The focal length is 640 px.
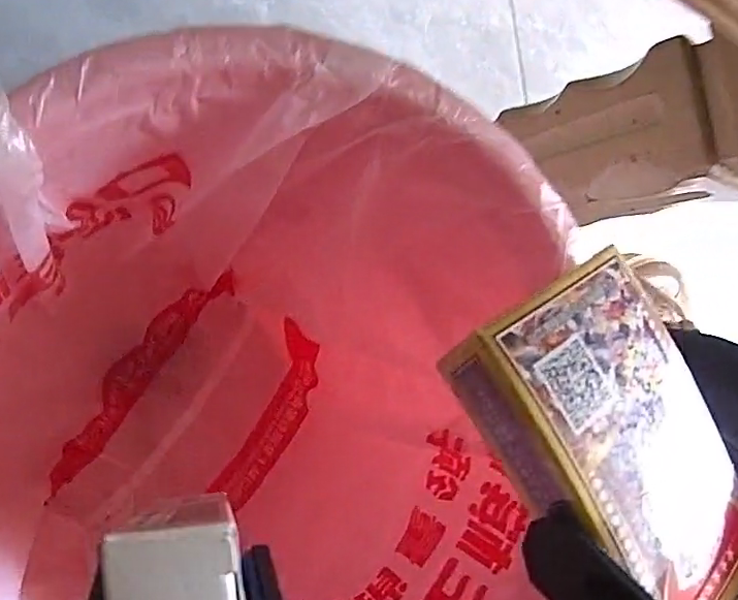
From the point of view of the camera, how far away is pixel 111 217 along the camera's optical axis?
237 mm

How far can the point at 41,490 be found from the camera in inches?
12.80

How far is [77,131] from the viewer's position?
0.488 ft

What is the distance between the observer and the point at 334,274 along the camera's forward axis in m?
0.299

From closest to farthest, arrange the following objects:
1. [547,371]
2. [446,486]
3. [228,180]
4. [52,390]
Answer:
1. [547,371]
2. [228,180]
3. [446,486]
4. [52,390]

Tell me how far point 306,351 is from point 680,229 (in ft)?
1.772

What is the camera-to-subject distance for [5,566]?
20.5cm

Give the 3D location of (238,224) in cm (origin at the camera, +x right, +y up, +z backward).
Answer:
(-5.5, 3.3, -27.0)

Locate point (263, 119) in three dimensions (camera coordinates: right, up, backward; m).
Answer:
(-0.029, 0.055, -0.186)

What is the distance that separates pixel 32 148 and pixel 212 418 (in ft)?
0.945

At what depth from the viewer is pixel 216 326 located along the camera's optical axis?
0.399 meters

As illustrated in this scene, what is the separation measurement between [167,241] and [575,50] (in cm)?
54.2

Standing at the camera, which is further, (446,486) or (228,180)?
(446,486)

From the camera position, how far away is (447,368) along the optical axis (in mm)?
134

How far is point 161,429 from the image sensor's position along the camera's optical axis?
0.385 m

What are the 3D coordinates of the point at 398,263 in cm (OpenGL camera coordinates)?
(1.3, 1.5, -26.7)

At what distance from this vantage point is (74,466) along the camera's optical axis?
35.5 cm

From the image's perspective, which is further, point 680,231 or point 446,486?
point 680,231

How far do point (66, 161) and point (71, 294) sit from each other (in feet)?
0.431

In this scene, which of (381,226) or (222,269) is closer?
(381,226)

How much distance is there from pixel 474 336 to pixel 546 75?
1.829 ft

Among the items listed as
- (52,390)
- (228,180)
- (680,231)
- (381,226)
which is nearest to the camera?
(228,180)

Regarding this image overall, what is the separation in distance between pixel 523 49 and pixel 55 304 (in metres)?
0.515
